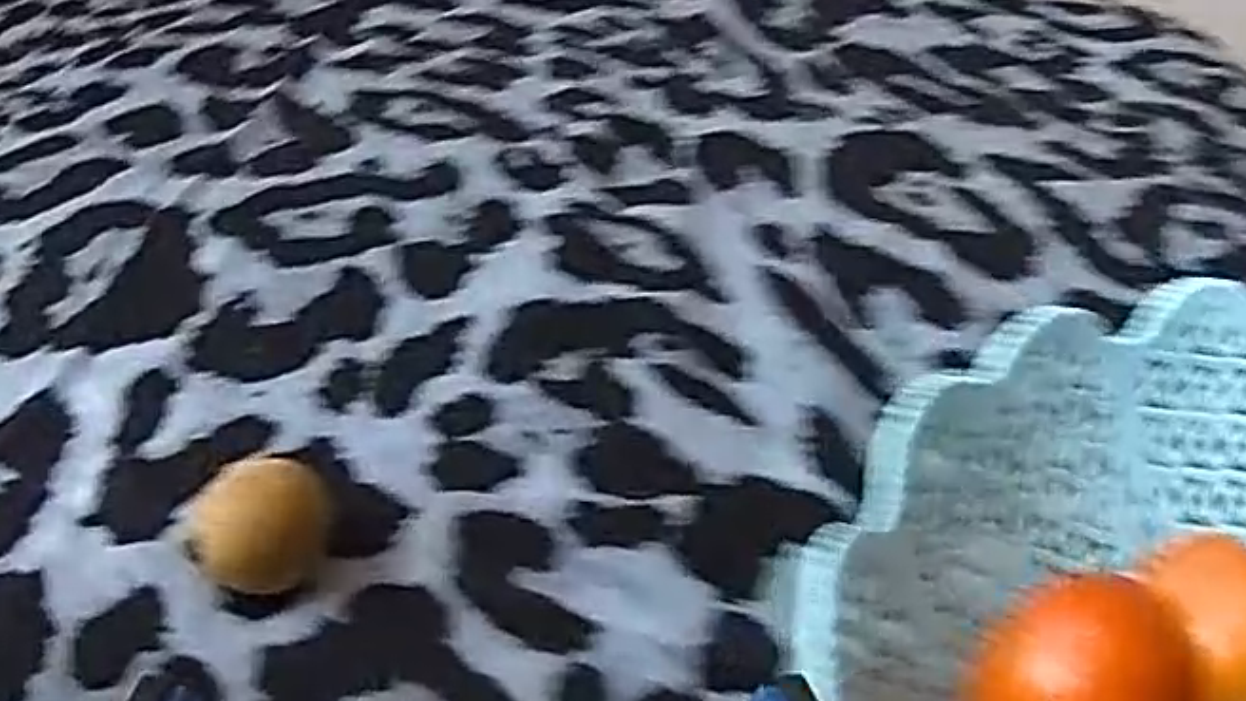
(1) How far into the scene is the small tan fruit near 259,523, counting from the camera (cm)?
Solution: 23.3 cm.
(2) How about the small tan fruit near 259,523, does it exceed 6 cm across?
Solution: No.
